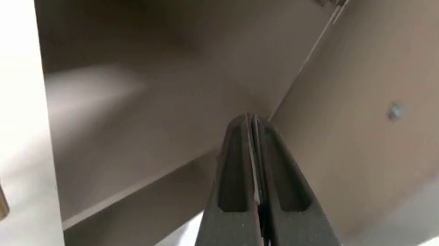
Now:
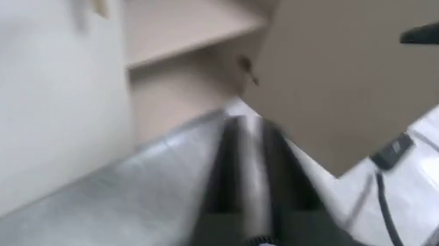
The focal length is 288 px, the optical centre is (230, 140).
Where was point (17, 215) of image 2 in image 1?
out of view
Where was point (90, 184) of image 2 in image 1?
out of view
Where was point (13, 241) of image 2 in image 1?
out of view
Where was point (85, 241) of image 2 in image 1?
out of view
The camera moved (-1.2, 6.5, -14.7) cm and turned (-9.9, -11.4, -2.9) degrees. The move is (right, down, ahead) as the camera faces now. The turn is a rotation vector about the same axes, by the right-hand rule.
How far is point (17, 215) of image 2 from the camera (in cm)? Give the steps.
Same point in image 1: out of view, so can't triangulate
Estimated depth ≈ 66.7 cm
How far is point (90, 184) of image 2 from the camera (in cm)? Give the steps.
Same point in image 1: out of view, so can't triangulate
Estimated depth ≈ 75.2 cm
